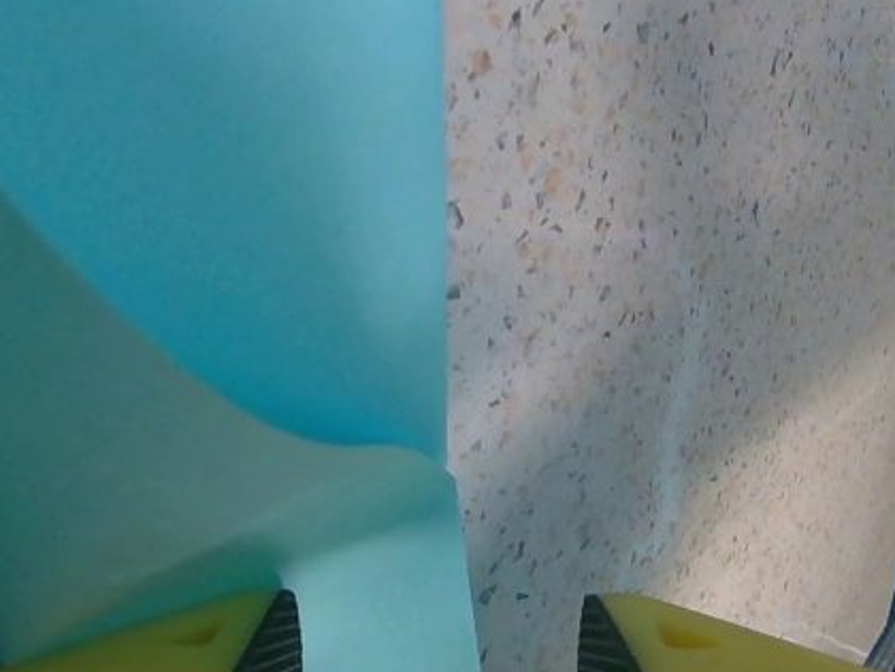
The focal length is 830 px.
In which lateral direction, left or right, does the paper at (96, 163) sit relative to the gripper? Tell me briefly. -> Left for the paper at (96, 163).
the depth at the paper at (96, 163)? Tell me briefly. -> Close to 0.068 m.
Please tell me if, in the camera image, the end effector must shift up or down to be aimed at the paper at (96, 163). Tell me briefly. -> Should be up.
